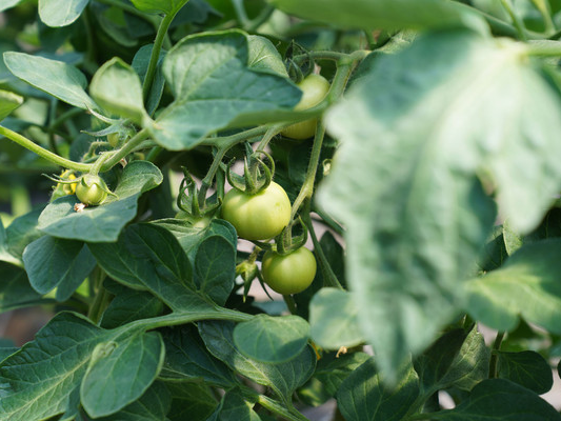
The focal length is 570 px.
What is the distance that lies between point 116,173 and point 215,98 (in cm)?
13

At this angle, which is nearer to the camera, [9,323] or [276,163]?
[276,163]

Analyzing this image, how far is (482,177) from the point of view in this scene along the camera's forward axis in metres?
0.21

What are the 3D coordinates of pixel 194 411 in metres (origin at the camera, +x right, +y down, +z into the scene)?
(-0.05, 0.13, 0.36)

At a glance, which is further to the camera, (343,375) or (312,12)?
(343,375)

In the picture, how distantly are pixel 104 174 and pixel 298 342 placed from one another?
6.8 inches

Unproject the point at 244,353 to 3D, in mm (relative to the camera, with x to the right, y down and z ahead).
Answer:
(-16, 63, 252)

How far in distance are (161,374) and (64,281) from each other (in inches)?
3.4

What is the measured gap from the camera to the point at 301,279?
338mm

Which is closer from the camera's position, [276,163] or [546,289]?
[546,289]

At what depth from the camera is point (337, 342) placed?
224 millimetres

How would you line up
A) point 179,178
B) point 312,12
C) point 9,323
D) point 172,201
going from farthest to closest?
1. point 9,323
2. point 179,178
3. point 172,201
4. point 312,12

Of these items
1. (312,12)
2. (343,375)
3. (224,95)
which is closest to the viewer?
(312,12)

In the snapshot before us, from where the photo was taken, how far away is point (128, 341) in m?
0.28

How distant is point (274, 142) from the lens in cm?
43

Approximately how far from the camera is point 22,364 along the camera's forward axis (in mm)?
308

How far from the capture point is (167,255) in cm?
31

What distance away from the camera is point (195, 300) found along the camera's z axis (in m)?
0.32

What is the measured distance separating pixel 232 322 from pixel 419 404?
0.39 ft

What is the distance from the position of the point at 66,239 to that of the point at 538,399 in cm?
26

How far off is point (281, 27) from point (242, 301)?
14.6 inches

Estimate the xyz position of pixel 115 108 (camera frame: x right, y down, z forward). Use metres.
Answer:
(-0.07, -0.04, 0.22)

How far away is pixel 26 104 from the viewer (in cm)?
70
